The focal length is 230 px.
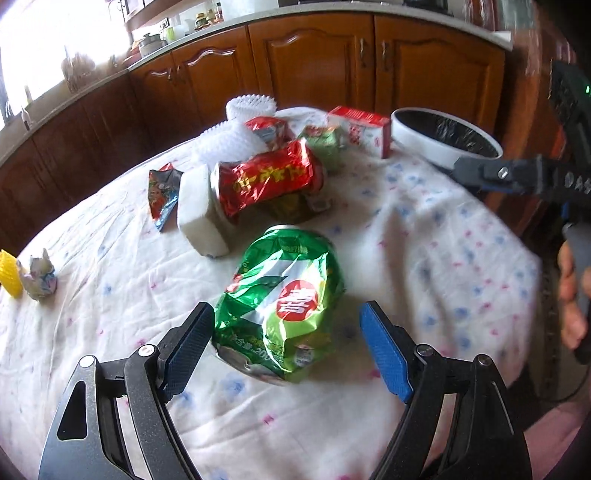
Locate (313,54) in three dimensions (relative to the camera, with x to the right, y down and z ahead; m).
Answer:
(0.069, -0.626, 0.596)

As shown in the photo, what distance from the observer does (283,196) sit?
0.606 feet

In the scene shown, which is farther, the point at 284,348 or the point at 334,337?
the point at 334,337

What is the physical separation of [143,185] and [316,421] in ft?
1.167

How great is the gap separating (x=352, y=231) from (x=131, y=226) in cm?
24.8

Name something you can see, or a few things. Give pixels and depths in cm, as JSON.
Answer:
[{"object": "table", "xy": [428, 230], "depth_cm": 18.4}]

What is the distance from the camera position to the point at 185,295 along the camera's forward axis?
165mm

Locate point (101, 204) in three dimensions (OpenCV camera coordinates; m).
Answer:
(-0.312, -0.060, 0.275)

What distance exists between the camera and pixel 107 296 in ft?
0.545

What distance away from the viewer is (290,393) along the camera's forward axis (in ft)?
0.374

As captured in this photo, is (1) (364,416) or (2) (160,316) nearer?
(1) (364,416)

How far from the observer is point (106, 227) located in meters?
0.235

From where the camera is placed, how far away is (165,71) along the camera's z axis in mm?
794

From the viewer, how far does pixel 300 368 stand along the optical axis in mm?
95

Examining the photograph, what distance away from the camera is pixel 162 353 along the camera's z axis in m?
0.068

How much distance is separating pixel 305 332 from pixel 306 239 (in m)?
0.050

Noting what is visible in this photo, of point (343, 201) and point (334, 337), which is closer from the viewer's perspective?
point (334, 337)

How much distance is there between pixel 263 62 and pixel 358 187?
77.4 centimetres
